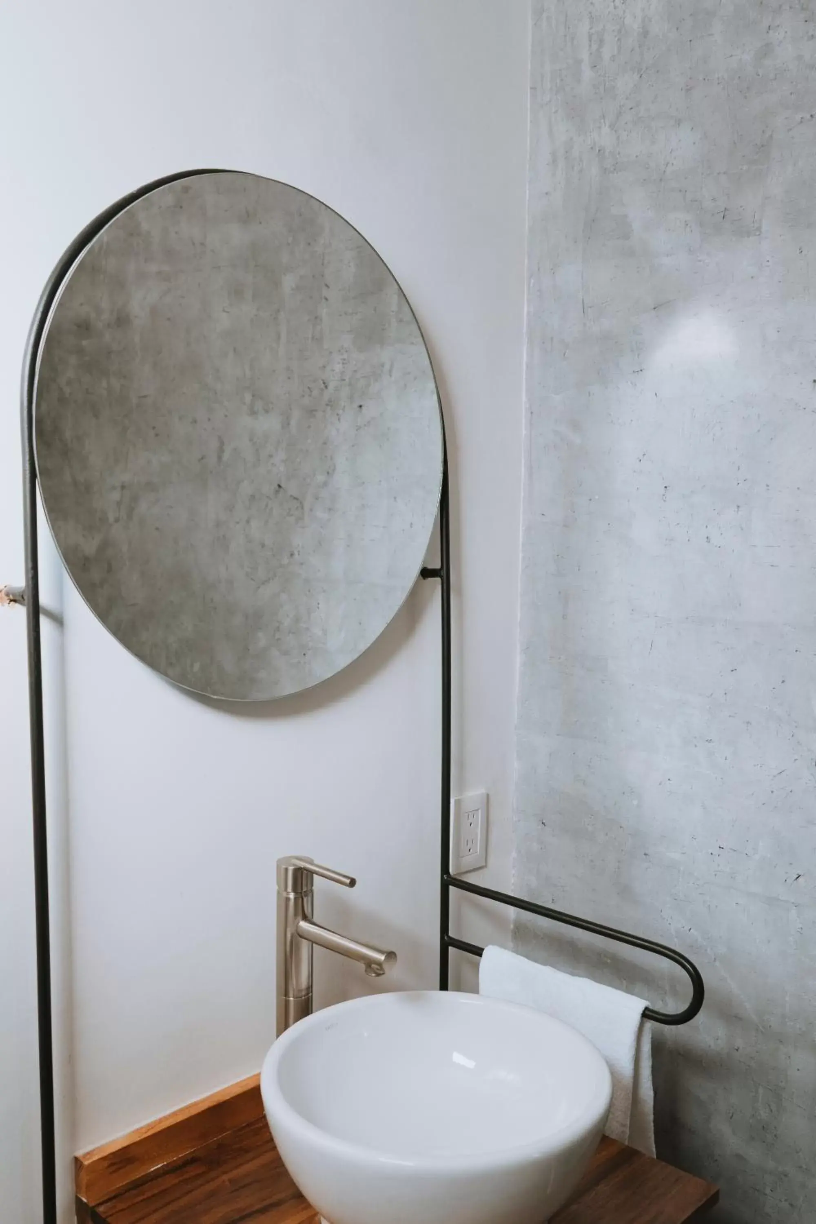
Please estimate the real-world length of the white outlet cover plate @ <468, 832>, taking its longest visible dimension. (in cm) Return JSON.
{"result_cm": 12}
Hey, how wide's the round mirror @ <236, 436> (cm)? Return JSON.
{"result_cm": 63}
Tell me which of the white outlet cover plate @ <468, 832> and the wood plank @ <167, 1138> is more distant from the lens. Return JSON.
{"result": "white outlet cover plate"}
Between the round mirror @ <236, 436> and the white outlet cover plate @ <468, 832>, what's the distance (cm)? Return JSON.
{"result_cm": 70}
